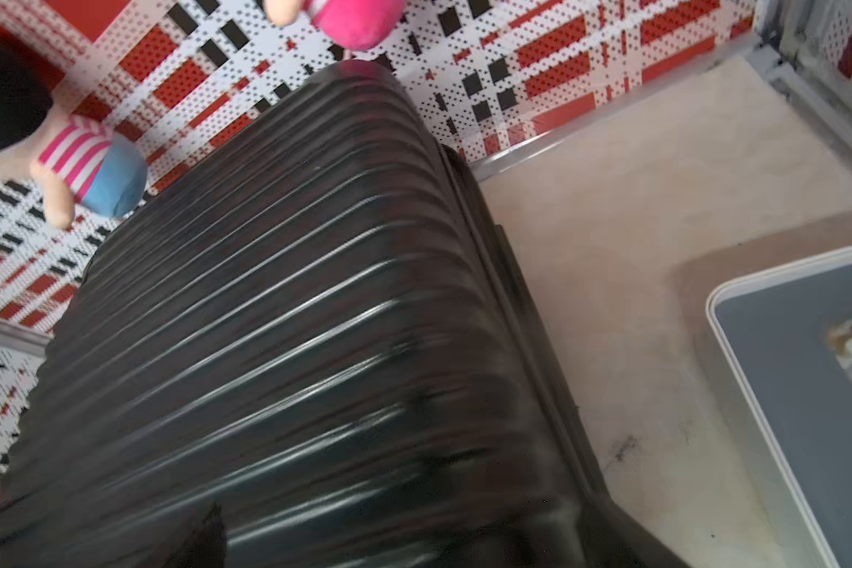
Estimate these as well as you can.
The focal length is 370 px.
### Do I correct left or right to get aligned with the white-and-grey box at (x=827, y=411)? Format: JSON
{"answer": "right"}

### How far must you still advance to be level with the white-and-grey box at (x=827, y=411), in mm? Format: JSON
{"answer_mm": 90}

